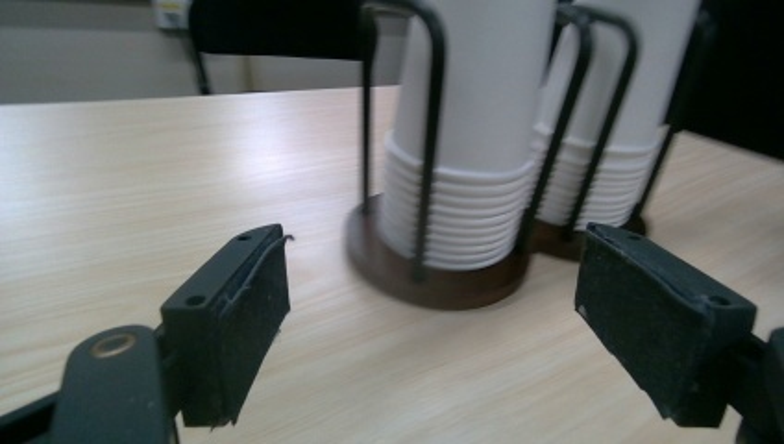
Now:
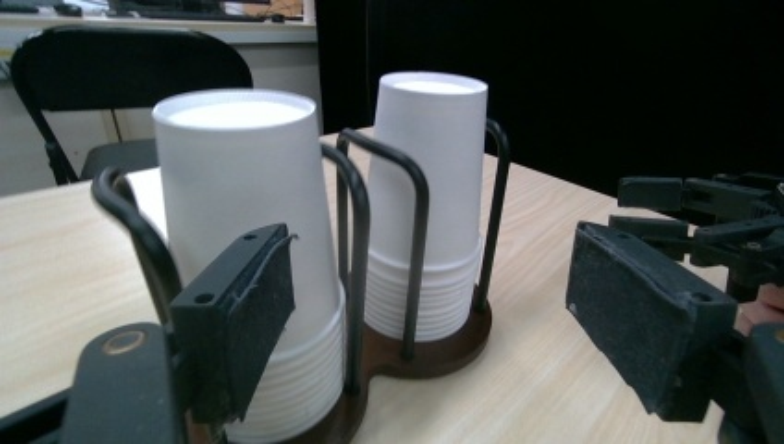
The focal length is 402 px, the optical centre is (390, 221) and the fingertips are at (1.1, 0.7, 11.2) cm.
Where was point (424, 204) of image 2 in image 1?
[630, 68]
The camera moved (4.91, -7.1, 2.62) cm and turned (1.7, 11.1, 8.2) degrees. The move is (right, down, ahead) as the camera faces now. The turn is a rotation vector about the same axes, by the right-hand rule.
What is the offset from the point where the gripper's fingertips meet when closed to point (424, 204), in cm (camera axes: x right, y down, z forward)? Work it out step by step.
In image 1: (630, 68)
Lens distortion: small
Corrected for the turn = (630, 68) rotated by (-1.7, -11.1, -8.2) degrees = (512, 69)
Shift in y = 69 − 204 = -135 px
Pixels from centre = 69 − 221 = -152 px
Depth = (focal length × move down − pixels from centre × move ahead) ÷ shift = (402 × (-7.1) − (-152) × 2.62) ÷ (-135) = (-2854.2 − (-398.24)) ÷ (-135) = -2455.96 ÷ (-135) = 18.2 cm
Right of the camera = (x − centre x) × depth ÷ focal length = (424 − 390) × 18.2 ÷ 402 = 1.5 cm
Down from the camera = (y − centre y) × depth ÷ focal length = (204 − 221) × 18.2 ÷ 402 = -0.8 cm
From the fingertips = (right, down, depth) − fingertips = (1.5, -0.8, 18.2) − (1.1, 0.7, 11.2) = (0.4, -1.5, 7.0) cm
Between the fingers? no
